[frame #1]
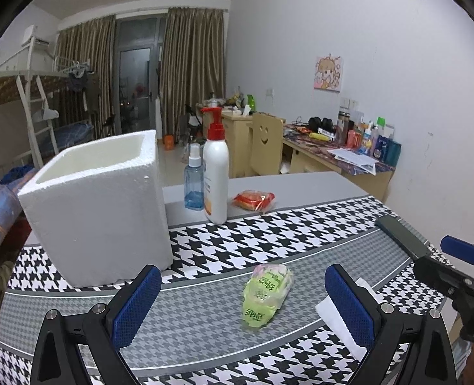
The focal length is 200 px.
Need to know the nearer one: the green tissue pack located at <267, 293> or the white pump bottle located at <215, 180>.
green tissue pack
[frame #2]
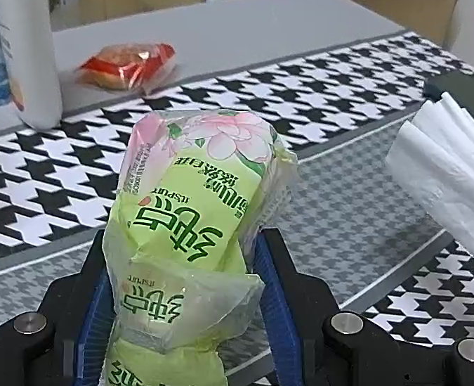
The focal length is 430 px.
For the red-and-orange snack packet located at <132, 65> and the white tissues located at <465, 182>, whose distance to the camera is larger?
red-and-orange snack packet
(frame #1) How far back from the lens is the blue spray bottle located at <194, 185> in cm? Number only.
37
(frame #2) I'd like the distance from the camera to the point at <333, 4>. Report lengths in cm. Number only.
56
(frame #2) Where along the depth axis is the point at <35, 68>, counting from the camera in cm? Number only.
27
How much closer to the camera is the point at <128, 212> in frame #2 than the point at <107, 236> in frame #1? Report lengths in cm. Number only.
9
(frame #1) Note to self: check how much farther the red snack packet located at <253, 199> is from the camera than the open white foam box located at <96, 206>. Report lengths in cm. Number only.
23
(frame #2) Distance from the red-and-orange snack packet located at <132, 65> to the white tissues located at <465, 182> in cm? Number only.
27
